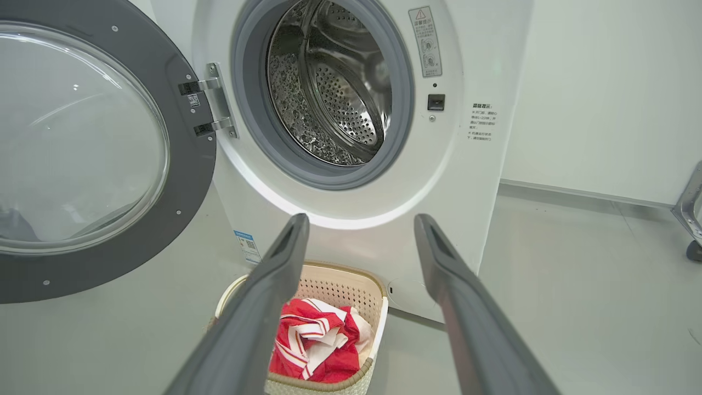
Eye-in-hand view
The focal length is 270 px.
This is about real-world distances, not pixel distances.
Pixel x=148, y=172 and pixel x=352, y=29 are 61 centimeters apart.
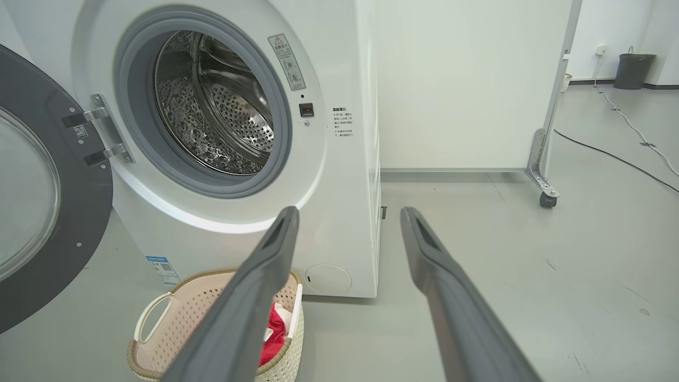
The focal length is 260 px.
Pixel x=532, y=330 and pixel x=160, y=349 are 74 centimeters apart.
